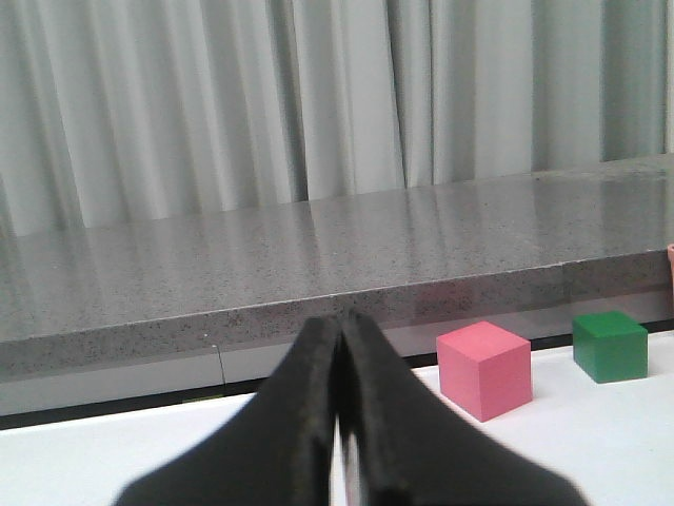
What's the camera's distance to the green cube? Report lengths in centimetres. 49.0
the spot at pixel (378, 343) vs the spot at pixel (179, 197), which is further away spot at pixel (179, 197)
